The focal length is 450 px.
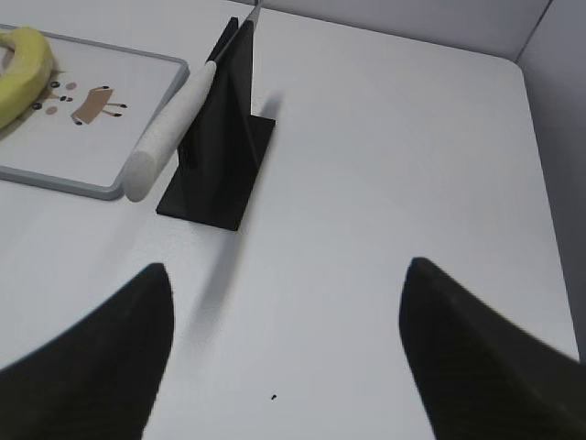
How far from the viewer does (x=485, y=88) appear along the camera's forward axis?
589mm

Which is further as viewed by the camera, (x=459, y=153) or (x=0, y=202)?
(x=459, y=153)

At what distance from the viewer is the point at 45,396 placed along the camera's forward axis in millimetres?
67

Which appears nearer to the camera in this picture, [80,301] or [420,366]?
[420,366]

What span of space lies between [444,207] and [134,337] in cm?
40.5

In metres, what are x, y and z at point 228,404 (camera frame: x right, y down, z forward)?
(-0.047, 0.142, 0.320)

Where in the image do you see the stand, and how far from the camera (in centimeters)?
(220,155), 40.4 centimeters

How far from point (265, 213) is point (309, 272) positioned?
0.245 ft

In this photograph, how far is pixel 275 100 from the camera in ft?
1.740

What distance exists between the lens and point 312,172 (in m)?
0.465

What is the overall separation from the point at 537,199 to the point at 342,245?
0.224m

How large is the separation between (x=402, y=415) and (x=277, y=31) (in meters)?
0.496

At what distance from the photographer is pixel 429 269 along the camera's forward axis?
0.108 meters

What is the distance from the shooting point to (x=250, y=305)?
367 mm

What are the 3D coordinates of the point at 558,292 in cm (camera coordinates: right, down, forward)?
(23.7, 8.0, 40.6)

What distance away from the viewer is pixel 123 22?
59.2 cm

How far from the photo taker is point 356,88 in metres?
0.559

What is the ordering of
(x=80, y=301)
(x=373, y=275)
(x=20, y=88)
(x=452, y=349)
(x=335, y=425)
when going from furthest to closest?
(x=20, y=88), (x=373, y=275), (x=80, y=301), (x=335, y=425), (x=452, y=349)
